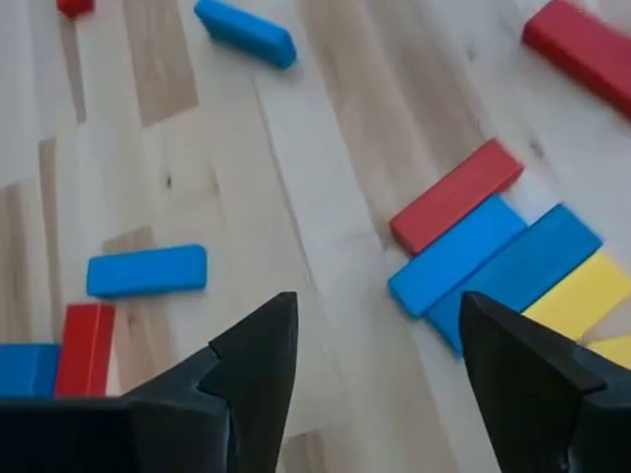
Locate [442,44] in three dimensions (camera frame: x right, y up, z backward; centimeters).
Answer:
(8.2, 12.4, -27.2)

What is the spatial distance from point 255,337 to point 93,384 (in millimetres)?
222

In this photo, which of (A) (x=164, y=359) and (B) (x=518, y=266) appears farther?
(A) (x=164, y=359)

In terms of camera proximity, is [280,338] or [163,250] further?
[163,250]

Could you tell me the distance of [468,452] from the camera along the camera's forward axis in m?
0.206

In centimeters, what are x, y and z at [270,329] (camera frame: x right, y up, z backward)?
(-0.9, -1.8, -8.3)

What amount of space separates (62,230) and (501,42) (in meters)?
0.319

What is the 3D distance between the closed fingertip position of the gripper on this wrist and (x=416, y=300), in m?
0.116

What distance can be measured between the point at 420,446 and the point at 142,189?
23.6 cm

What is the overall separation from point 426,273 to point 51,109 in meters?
0.314

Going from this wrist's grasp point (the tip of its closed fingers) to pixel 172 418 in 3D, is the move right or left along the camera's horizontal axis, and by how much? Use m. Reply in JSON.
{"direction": "left", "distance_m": 0.031}

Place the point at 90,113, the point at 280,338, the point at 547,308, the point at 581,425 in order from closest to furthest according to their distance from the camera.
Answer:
the point at 581,425 < the point at 280,338 < the point at 547,308 < the point at 90,113

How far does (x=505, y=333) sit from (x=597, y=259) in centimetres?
16.0

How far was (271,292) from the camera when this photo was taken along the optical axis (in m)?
0.255

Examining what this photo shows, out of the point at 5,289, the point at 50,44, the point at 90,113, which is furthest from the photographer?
the point at 50,44

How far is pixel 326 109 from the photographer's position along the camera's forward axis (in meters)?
0.280

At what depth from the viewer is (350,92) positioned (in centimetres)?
27.9

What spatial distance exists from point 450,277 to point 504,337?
14.2 cm

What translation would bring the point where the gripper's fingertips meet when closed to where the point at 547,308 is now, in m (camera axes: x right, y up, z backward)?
(0.097, -0.015, -0.093)

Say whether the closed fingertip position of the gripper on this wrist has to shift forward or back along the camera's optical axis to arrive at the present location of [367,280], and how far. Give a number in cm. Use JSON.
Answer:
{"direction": "forward", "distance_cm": 13.4}

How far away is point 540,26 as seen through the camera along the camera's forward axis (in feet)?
0.797

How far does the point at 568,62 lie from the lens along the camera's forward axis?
9.41 inches

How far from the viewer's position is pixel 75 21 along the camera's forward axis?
14.34 inches

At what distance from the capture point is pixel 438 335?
224 millimetres

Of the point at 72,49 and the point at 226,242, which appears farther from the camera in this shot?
the point at 72,49

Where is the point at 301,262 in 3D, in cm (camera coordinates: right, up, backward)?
(-0.8, -1.5, -25.5)

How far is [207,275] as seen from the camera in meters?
0.268
